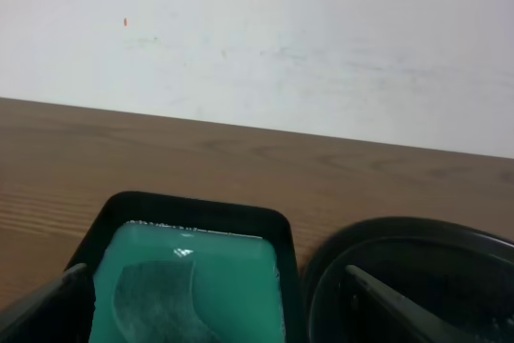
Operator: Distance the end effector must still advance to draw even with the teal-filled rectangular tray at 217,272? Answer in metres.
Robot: around 0.152m
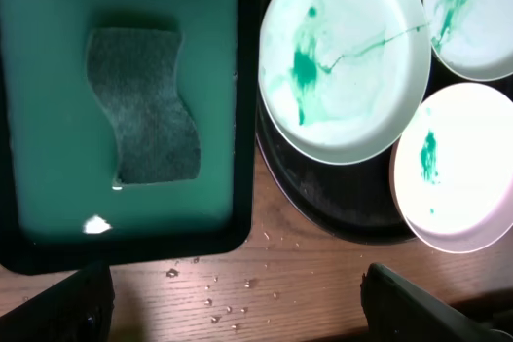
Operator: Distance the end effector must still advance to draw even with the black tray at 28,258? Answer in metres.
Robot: around 0.110m
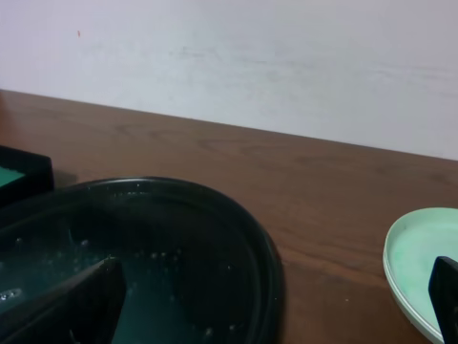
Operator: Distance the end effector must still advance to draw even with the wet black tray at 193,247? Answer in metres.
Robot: around 0.203m
